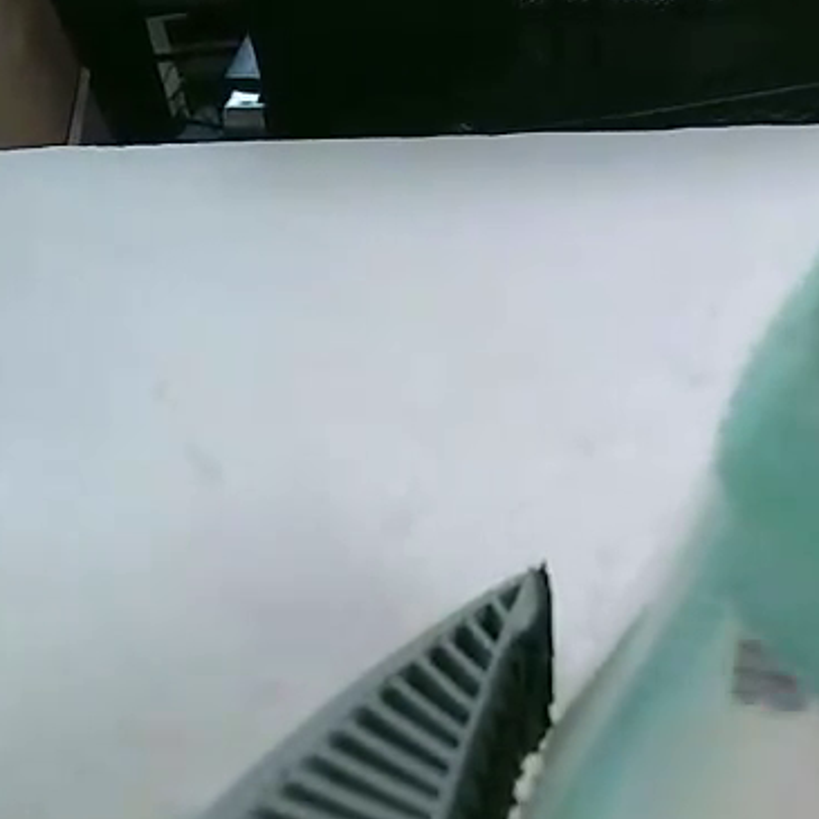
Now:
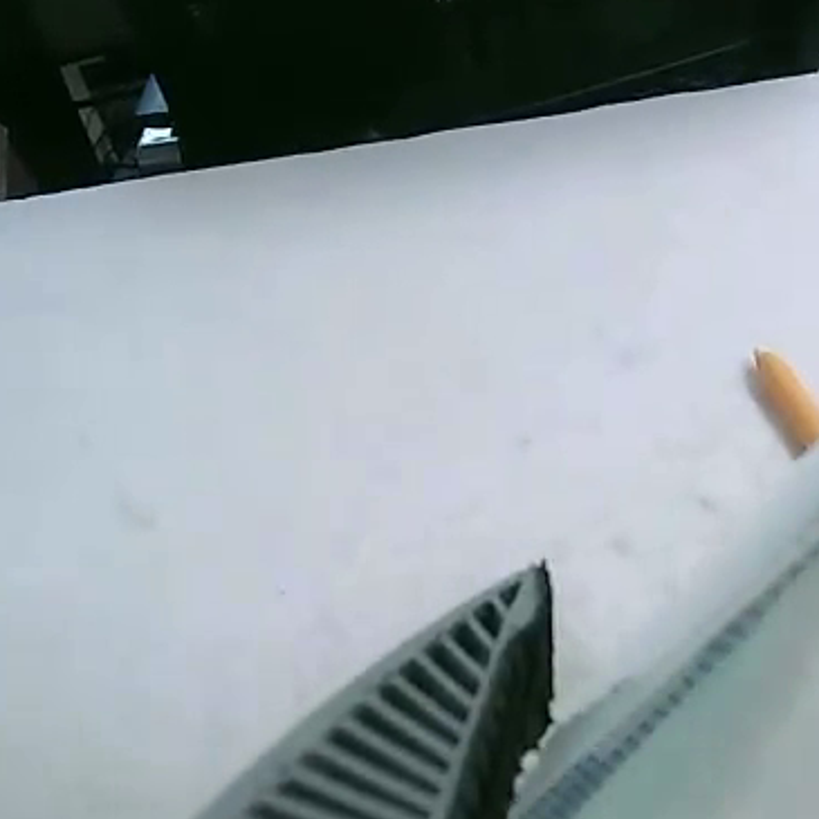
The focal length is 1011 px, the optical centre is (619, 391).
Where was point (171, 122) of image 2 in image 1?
[260, 88]
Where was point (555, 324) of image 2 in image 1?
[617, 332]
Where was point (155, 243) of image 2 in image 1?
[243, 208]
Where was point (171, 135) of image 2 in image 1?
[258, 101]
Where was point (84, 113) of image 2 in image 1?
[163, 66]
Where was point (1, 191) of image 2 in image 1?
[76, 133]
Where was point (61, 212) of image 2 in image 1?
[156, 166]
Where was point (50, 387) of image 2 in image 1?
[132, 333]
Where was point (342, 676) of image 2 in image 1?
[385, 644]
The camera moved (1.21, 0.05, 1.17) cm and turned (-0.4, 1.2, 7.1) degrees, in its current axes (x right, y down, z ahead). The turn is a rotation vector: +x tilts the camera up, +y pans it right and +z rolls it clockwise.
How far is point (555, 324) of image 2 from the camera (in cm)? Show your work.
Match in image 1: (617, 332)
Lens distortion: small
Without the rotation = (617, 332) rotated by (0.4, -1.2, -7.1) degrees = (588, 327)
Parallax in x = 588 − 555 = 33 px
Pixels from centre = 588 − 619 = -31 px
Depth = (focal length × move right − pixels from centre × move ahead) / parallax = (1011 × 1.21 − (-31) × 1.17) / 33 = (1223.31 − (-36.27)) / 33 = 1259.58 / 33 = 38.2 cm
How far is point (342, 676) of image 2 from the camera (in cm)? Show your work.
Match in image 1: (385, 644)
Lens distortion: small
Without the rotation = (385, 644) rotated by (0.4, -1.2, -7.1) degrees = (396, 666)
Parallax in x = 396 − 342 = 54 px
Pixels from centre = 396 − 619 = -223 px
Depth = (focal length × move right − pixels from centre × move ahead) / parallax = (1011 × 1.21 − (-223) × 1.17) / 54 = (1223.31 − (-260.91)) / 54 = 1484.22 / 54 = 27.5 cm
